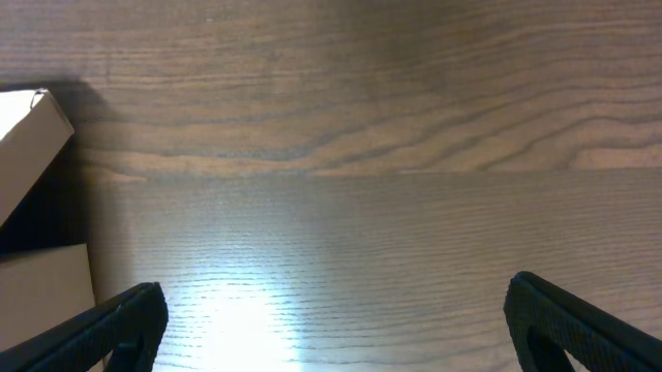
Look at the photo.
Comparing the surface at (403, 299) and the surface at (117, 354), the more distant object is the surface at (403, 299).
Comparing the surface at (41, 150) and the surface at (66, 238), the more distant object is the surface at (66, 238).
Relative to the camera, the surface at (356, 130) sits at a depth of 11 inches.
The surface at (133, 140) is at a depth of 11 inches.
